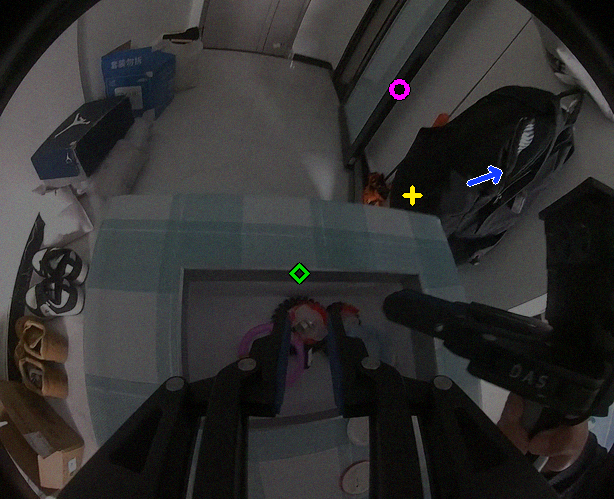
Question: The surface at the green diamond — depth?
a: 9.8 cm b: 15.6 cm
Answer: b

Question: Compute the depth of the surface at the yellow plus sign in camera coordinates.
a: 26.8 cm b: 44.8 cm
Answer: b

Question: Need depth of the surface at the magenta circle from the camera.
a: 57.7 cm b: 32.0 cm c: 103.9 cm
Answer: a

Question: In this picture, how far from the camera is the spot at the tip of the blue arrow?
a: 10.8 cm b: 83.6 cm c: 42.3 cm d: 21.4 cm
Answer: d

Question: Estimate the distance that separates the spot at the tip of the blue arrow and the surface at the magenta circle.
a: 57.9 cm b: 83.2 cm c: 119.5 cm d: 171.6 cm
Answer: a

